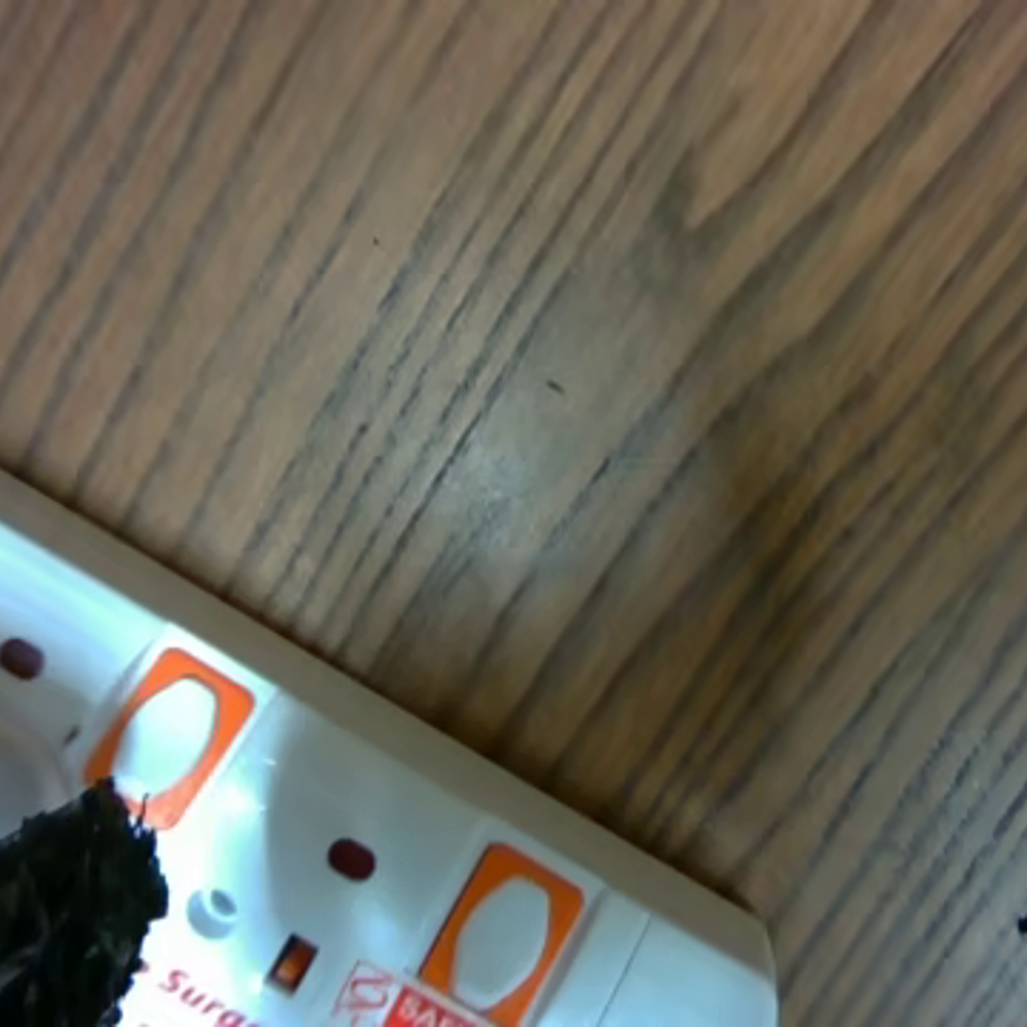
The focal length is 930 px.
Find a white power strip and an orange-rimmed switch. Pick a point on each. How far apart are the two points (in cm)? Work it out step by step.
White power strip: pixel (400, 897), depth ≈ 12.7 cm
Orange-rimmed switch: pixel (506, 928), depth ≈ 12.7 cm
Offset across the image ≈ 1.5 cm
Depth offset = 12.7 − 12.7 = 0.0 cm
Distance = √(offset across the image² + depth offset²) = √(1.5² + 0.0²) = 1.5 cm
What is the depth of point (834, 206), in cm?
14.0
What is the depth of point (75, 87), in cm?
14.9
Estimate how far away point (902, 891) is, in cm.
14.6
